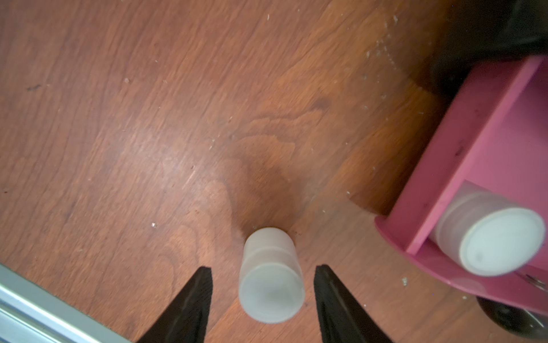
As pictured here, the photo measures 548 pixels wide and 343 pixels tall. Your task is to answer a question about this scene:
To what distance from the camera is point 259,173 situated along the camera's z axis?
0.392ft

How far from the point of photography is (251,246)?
113 millimetres

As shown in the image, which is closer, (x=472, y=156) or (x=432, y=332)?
(x=472, y=156)

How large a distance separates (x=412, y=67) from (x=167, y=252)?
0.603ft

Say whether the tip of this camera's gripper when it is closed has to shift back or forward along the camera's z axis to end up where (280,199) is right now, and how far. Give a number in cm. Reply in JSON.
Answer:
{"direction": "forward", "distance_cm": 2.7}

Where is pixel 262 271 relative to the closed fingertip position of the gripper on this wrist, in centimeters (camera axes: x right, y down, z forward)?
(-0.3, -0.3, 0.1)

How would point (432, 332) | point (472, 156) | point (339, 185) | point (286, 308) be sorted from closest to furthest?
point (472, 156), point (286, 308), point (339, 185), point (432, 332)

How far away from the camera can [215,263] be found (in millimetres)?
131

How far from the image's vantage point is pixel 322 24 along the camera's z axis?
10.4cm

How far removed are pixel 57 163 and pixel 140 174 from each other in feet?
0.16

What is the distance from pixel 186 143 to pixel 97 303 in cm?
12.8

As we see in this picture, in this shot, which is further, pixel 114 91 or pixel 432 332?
pixel 432 332

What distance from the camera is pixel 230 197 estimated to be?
0.12 meters

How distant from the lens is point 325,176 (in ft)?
0.40

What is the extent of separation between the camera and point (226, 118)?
4.45 inches

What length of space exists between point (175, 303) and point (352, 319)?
62mm

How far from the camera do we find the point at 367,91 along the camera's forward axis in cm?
11.1

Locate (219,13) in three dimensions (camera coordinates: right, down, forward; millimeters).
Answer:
(-25, -78, 103)

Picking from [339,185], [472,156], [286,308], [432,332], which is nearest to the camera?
[472,156]

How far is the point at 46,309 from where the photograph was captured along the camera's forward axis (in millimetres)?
137

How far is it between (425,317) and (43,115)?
283 millimetres

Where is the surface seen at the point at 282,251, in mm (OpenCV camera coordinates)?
(8, 41, 104)

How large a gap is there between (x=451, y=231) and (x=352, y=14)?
0.11 metres

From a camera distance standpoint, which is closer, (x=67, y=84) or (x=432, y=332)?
(x=67, y=84)

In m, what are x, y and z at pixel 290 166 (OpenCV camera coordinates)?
(0.014, -0.002, 0.119)

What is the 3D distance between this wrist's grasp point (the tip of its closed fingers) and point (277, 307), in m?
0.02

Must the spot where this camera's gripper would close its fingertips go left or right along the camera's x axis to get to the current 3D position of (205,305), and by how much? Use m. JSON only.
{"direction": "left", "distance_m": 0.029}
